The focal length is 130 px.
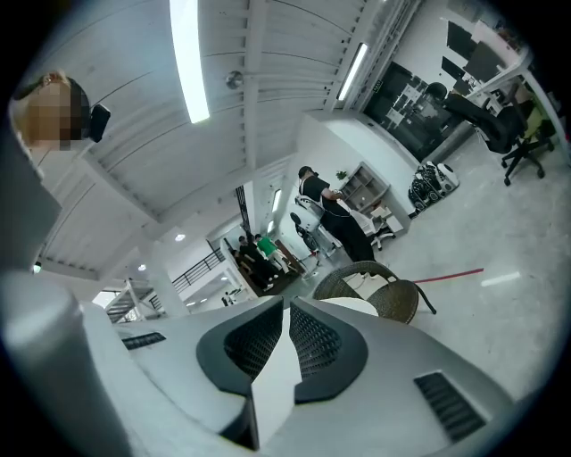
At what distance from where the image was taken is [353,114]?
2508 mm

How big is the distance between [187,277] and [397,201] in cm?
842.9

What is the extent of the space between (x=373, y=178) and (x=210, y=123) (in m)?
2.317

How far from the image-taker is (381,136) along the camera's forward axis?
7.959 feet

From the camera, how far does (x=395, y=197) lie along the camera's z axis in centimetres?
166.9

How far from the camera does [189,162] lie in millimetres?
1471

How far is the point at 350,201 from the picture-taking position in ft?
7.557

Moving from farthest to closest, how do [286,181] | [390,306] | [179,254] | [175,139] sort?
[179,254] → [286,181] → [175,139] → [390,306]

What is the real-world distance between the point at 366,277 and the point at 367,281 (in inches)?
3.83

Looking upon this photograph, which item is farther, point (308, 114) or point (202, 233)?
point (202, 233)

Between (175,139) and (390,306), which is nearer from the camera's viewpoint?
(390,306)

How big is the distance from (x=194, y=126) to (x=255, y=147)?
92.9cm

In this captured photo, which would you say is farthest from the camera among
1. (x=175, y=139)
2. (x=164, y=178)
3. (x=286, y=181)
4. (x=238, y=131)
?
(x=286, y=181)

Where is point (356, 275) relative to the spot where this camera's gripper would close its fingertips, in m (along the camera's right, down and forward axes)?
(1.000, 0.612, 1.641)

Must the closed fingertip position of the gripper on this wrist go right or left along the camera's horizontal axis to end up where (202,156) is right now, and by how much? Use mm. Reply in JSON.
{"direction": "left", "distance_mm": 1149}

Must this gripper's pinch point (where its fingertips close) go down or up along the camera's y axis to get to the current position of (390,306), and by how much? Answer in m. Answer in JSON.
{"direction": "down", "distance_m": 0.323}

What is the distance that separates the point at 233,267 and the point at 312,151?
3233 mm

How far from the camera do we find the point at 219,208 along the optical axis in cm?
700.4

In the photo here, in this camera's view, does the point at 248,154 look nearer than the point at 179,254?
Yes

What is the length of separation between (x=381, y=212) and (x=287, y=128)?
2136 millimetres

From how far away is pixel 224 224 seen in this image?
718.1 cm

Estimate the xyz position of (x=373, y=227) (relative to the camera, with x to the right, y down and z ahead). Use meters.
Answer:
(1.221, -0.024, 1.715)

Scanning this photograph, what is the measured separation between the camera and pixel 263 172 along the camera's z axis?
281.3cm

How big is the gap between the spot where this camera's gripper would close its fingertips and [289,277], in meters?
3.804

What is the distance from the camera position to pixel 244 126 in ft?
5.186

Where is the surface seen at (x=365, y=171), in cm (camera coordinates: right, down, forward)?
(119.1, -86.8, 179.1)

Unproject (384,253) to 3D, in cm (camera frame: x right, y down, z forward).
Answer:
(132.5, 34.2, 159.2)
